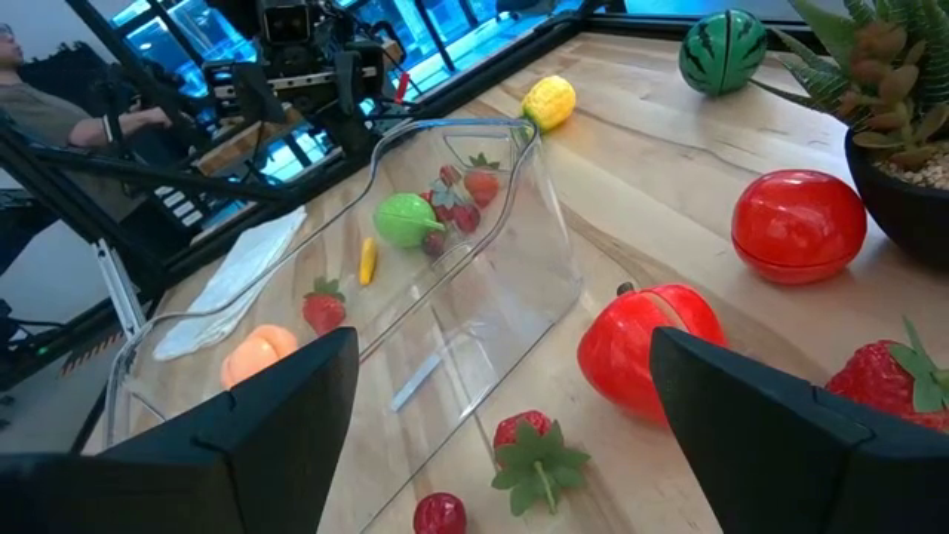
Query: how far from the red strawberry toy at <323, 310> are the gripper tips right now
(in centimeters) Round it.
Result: approx 32 centimeters
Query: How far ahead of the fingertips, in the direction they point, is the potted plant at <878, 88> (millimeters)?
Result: Approximately 100 millimeters.
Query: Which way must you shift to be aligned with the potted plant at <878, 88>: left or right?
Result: Right, as far as I can tell.
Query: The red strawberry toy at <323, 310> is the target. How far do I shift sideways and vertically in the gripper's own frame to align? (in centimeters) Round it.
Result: The alignment correction needed for the red strawberry toy at <323, 310> in the gripper frame is 13 centimeters to the left and 12 centimeters down.
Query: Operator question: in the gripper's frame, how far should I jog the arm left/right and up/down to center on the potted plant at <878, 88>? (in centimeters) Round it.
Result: The sideways and vertical offset from the gripper's axis to the potted plant at <878, 88> is 14 centimeters to the right and 6 centimeters up.
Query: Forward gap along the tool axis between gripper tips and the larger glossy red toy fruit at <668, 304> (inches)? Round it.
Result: 3 inches along the approach axis.
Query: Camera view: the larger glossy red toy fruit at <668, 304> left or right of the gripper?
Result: Looks like right.
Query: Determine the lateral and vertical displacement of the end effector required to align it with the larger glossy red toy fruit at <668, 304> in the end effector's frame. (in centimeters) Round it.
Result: It's 7 centimeters to the right and 3 centimeters down.
